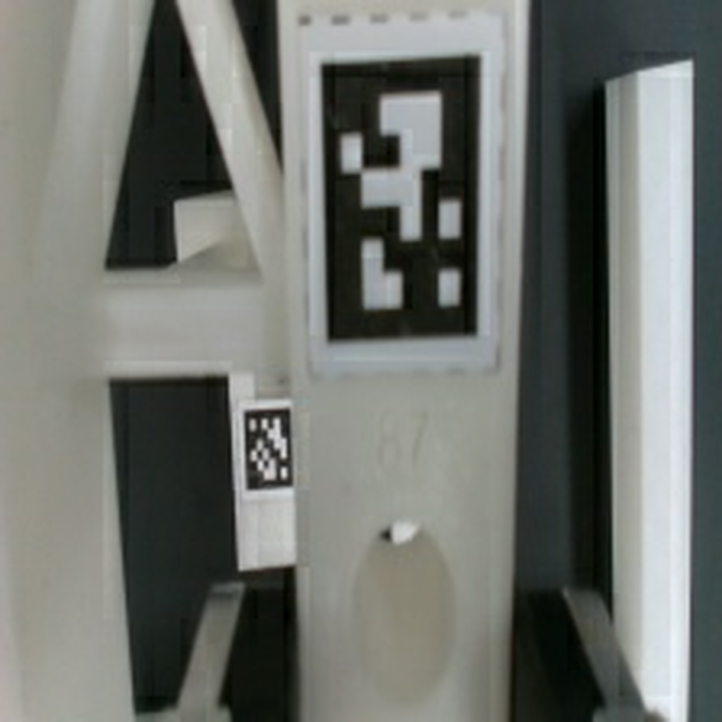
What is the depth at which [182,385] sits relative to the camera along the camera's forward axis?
244mm

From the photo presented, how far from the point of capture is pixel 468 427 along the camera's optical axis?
6.7cm

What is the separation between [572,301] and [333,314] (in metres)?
0.196

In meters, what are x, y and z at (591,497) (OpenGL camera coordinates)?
(0.108, -0.039, -0.245)

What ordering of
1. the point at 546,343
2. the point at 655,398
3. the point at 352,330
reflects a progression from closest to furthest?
the point at 352,330, the point at 655,398, the point at 546,343

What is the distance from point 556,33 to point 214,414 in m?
0.184

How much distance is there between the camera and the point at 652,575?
21.8 centimetres

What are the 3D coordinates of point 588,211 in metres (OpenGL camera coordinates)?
(0.100, 0.037, -0.230)

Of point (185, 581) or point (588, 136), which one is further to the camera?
point (185, 581)

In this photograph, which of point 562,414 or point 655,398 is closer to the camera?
point 655,398

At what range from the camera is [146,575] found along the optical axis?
0.839ft

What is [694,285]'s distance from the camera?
0.233 metres

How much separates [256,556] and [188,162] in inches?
4.12

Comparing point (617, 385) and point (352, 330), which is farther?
point (617, 385)

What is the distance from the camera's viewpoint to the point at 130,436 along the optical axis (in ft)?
0.813

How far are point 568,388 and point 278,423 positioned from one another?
0.441 ft

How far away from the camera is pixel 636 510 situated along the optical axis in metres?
0.218

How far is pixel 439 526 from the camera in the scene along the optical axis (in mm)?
68

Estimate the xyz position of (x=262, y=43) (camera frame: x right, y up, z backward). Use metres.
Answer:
(-0.046, 0.078, -0.226)

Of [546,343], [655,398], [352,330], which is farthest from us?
[546,343]

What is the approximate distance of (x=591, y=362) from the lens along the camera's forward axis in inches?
9.37

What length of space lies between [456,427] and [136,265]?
8.30 inches
